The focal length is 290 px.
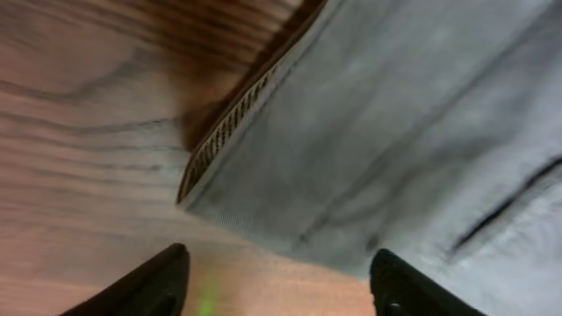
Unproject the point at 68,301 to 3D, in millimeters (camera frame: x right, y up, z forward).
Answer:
(-111, -74, 147)

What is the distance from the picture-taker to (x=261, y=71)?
8.2 cm

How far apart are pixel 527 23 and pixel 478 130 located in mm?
34

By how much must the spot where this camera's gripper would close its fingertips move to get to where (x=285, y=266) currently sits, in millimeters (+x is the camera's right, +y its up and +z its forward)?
(3, -19, 44)

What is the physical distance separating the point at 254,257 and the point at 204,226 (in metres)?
0.030

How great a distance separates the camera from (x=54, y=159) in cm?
9.6

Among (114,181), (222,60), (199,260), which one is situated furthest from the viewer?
(199,260)

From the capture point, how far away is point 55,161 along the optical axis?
97mm

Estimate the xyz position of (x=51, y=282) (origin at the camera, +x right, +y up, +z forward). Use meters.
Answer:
(-0.111, -0.060, 0.136)

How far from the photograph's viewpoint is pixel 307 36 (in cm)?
7.6

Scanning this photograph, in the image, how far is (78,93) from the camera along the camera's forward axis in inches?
3.28

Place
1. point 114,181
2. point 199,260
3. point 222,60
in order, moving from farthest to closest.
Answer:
point 199,260
point 114,181
point 222,60

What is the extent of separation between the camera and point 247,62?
0.081 meters

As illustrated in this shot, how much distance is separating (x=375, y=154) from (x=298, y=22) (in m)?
0.050

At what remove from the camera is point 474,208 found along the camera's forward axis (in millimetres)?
122

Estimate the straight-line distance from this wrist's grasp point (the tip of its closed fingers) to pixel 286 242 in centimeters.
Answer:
2.6

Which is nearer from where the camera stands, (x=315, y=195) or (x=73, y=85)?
(x=73, y=85)

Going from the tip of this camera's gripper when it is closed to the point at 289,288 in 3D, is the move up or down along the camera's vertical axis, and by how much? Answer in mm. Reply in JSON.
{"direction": "down", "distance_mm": 35}

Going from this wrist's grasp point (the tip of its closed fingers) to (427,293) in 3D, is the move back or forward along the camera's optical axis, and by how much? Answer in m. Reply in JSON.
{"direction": "back", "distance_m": 0.032}

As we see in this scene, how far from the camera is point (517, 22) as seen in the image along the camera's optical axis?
0.078m

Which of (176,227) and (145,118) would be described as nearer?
(145,118)

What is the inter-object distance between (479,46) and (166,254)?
109 millimetres

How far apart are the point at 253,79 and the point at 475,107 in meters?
0.073

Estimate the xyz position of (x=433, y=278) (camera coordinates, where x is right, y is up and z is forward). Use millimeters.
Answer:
(81, -64, 152)

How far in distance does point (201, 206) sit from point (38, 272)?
0.097m

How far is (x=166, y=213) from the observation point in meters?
0.114

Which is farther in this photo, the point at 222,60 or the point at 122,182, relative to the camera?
the point at 122,182
